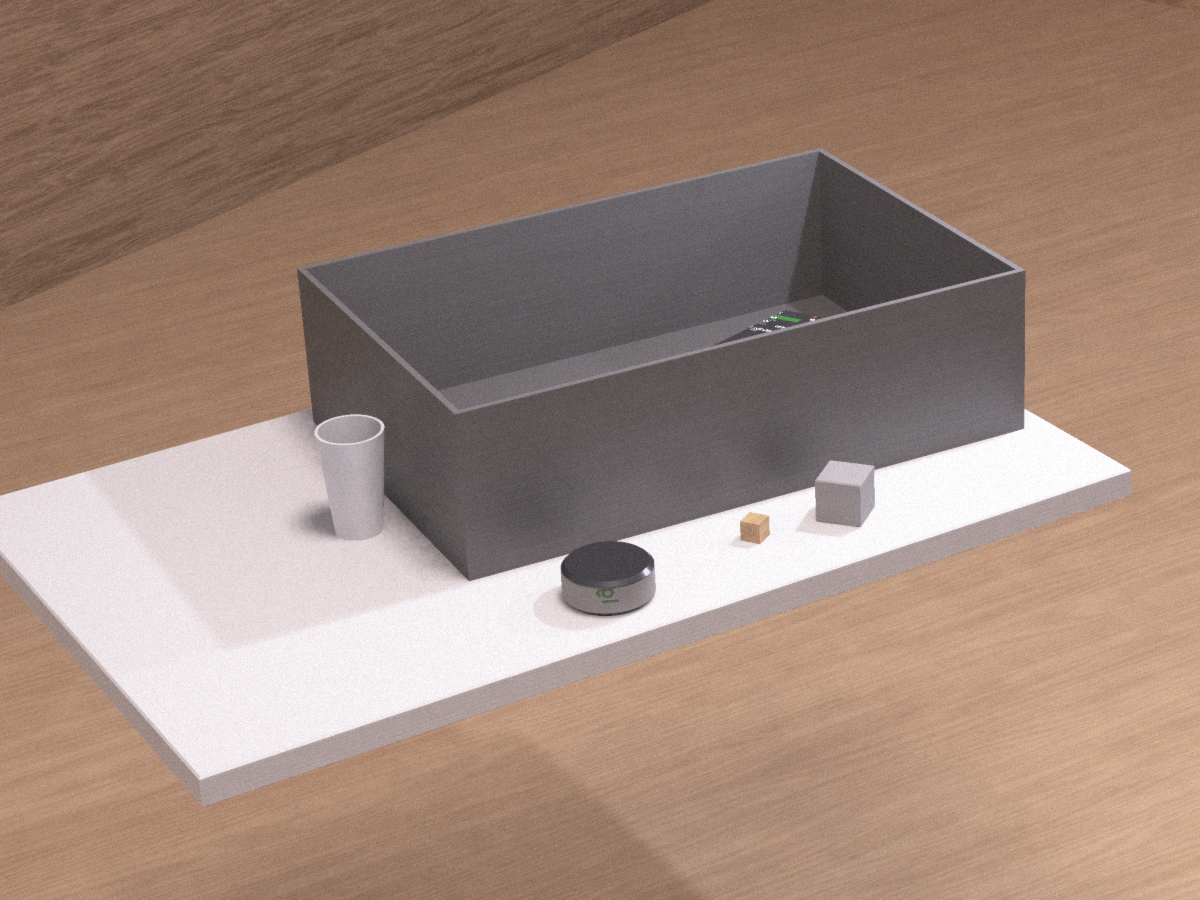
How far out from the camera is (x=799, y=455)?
293.4 cm

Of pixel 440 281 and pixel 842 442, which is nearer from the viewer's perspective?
pixel 842 442

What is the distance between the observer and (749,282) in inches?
130.47

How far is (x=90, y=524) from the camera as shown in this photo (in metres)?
2.969

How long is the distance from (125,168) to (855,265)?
2732 millimetres

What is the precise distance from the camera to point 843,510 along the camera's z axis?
2.873m

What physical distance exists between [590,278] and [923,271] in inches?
13.78

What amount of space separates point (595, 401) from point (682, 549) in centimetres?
16.5

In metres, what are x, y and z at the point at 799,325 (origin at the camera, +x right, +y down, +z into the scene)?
(0.187, -0.117, 2.881)

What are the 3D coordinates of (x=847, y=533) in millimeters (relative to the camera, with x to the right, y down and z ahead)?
(230, 78, 2866)

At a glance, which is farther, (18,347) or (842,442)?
(18,347)

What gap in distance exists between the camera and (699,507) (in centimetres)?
290.6

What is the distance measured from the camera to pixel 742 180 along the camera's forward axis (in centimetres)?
326.1

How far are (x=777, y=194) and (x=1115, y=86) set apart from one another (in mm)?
3188

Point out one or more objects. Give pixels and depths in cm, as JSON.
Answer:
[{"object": "can", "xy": [608, 578], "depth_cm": 274.0}, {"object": "block", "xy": [845, 493], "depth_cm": 286.5}]

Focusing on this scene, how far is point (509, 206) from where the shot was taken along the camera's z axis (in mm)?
5903

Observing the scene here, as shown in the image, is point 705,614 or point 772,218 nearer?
point 705,614

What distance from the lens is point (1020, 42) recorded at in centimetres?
659.7
